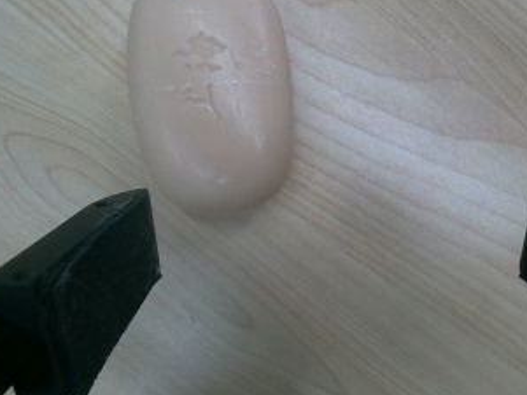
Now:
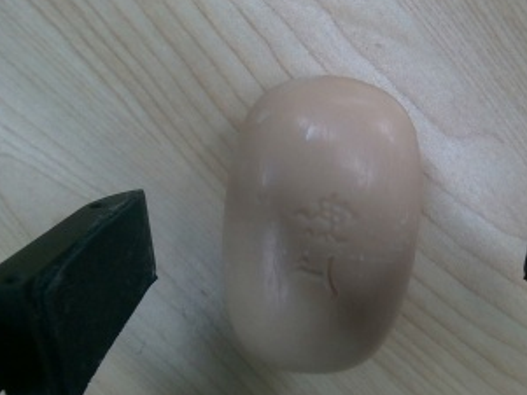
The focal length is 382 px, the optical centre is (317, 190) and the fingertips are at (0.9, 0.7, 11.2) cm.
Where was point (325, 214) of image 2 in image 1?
[197, 50]
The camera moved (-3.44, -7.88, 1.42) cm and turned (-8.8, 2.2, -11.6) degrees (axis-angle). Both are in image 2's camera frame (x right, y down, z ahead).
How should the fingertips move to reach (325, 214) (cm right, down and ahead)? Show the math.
Match in image 1: (197, 50)
Lens distortion: small
Corrected for the turn = (197, 50) rotated by (8.8, -2.2, 11.6) degrees = (210, -49)
Disparity in y = -49 - 214 = -263 px
Pixels from centre = -49 - 190 = -239 px
Depth = (focal length × move down - pixels from centre × move ahead) / disparity = (382 × (-7.88) - (-239) × 1.42) / (-263) = (-3010.16 - (-339.38)) / (-263) = -2670.78 / (-263) = 10.2 cm
Right of the camera = (x - centre x) × depth / focal length = (325 - 317) × 10.2 / 382 = 0.2 cm
Down from the camera = (y - centre y) × depth / focal length = (214 - 190) × 10.2 / 382 = 0.6 cm
Offset = (right, down, depth) - fingertips = (0.2, 0.6, 10.2) - (0.9, 0.7, 11.2) = (-0.7, -0.1, -1.0) cm
If I closed now, would that point be between the fingertips? yes
